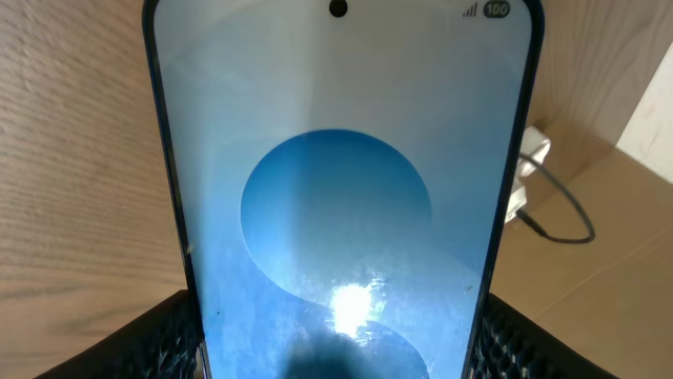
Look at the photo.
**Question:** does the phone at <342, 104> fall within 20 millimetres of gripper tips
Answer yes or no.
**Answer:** No

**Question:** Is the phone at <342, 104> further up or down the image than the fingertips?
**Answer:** Up

